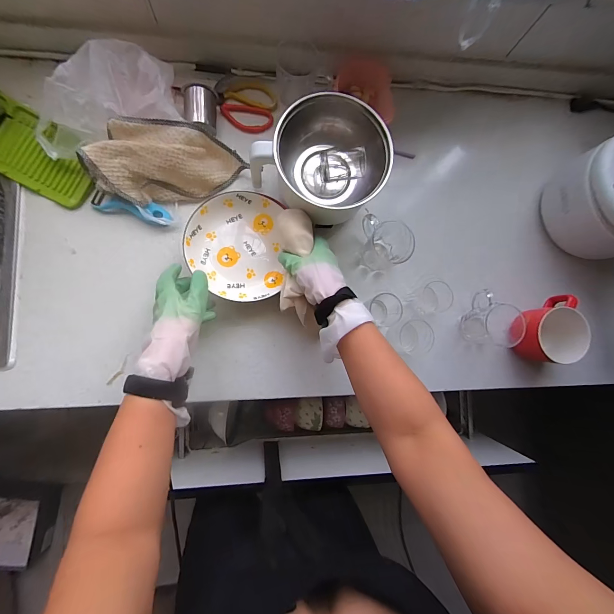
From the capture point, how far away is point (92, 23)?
0.49 metres

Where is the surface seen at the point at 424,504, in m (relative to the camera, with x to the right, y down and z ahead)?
(0.108, 0.181, 0.282)

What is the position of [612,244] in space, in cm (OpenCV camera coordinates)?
(54.1, -11.0, 54.7)

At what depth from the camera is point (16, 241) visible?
0.49 metres

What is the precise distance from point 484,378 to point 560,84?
58.8cm

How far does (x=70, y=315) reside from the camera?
1.638 feet

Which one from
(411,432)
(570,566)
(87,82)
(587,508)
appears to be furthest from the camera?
(587,508)

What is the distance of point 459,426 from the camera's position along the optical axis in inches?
31.95

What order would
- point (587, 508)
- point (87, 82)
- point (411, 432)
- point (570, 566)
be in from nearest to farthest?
point (570, 566)
point (411, 432)
point (87, 82)
point (587, 508)

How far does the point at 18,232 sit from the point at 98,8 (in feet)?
1.20

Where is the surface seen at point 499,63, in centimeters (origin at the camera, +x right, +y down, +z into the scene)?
(34.5, -43.8, 55.5)

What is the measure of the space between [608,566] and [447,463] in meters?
1.20

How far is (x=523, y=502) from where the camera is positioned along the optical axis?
105.3 centimetres

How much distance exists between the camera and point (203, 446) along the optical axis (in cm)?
73.1

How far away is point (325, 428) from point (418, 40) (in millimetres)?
798

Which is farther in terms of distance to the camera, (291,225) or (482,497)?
(291,225)

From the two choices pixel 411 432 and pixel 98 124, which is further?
pixel 98 124

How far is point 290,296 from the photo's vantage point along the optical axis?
0.46 meters

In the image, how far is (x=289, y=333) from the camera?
1.796 ft

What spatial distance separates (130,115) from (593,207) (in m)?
0.74

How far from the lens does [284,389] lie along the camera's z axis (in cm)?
53.2

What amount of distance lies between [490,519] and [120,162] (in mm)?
621

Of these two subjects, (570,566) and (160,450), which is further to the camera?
(160,450)
